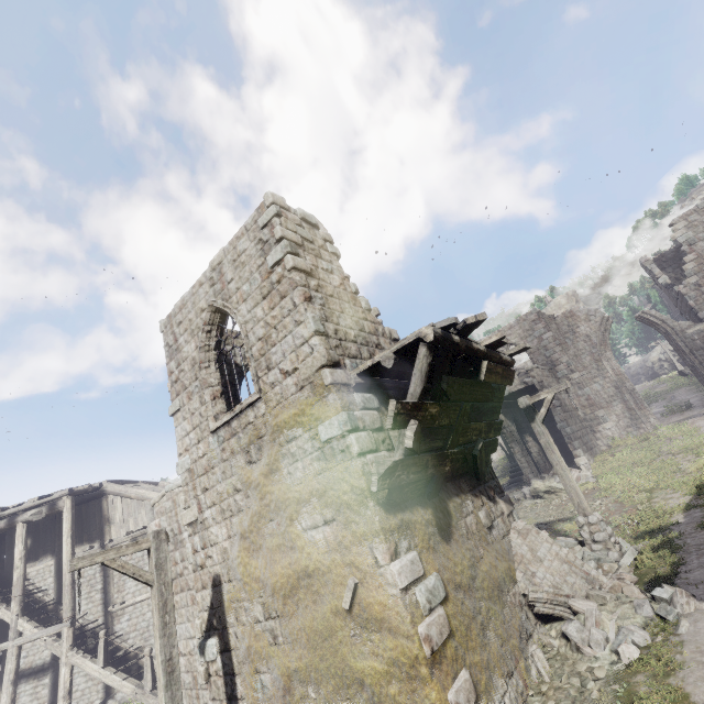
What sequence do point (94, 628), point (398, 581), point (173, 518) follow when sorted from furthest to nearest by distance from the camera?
point (94, 628)
point (173, 518)
point (398, 581)

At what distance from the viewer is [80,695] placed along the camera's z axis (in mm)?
15539

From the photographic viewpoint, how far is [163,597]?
20.9 ft

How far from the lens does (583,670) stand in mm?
6234

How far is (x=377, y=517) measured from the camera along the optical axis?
5684 mm

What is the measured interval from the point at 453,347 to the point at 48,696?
23.3m

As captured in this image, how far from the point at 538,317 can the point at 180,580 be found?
26.7m

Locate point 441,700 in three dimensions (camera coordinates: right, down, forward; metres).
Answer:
(1.22, 4.72, 4.77)

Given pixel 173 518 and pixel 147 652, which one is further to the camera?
pixel 147 652

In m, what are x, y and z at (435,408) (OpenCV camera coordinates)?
(1.56, 1.06, 6.59)

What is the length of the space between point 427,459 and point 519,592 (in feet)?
13.6

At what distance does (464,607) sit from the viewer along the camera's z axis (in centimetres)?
611

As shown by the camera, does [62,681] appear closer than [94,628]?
Yes

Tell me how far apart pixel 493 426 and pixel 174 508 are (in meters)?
10.8

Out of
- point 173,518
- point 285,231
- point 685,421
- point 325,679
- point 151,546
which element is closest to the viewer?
point 325,679

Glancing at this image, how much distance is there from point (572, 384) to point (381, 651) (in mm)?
24611

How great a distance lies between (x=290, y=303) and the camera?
7.58 metres

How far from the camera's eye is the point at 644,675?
5480 millimetres

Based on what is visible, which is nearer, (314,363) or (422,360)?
(422,360)

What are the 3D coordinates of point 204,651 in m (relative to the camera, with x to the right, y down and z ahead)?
(-3.31, 6.70, 7.87)

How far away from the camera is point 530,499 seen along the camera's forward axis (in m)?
19.0

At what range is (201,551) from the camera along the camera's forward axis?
8.54m

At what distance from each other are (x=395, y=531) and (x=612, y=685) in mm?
4180
